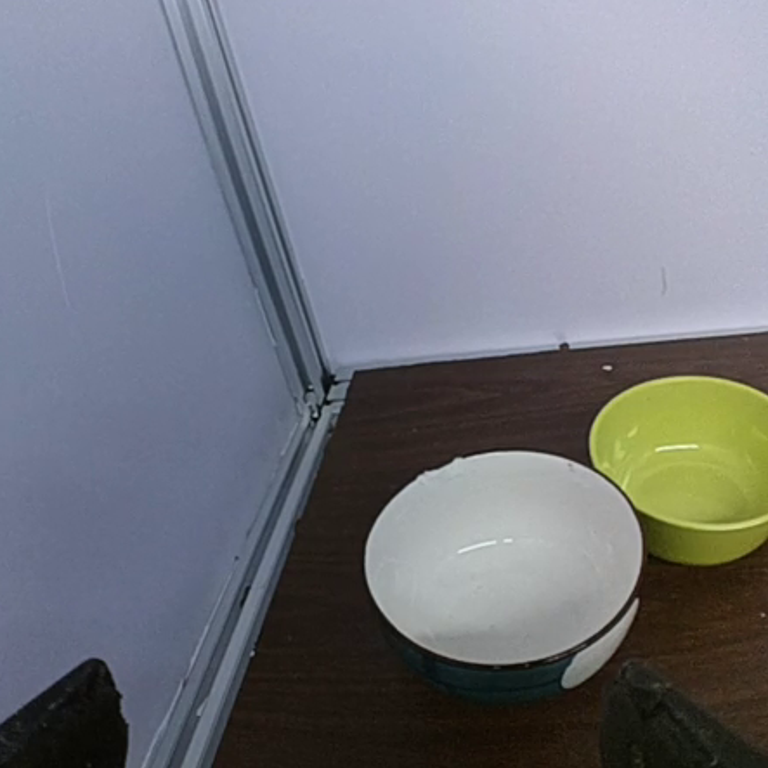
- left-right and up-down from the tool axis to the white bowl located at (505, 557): 6.8 cm to the right; 8.8 cm down.
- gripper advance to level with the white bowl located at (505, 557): 14.6 cm.
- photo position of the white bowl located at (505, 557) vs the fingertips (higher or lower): Higher.
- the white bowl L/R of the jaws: Right.
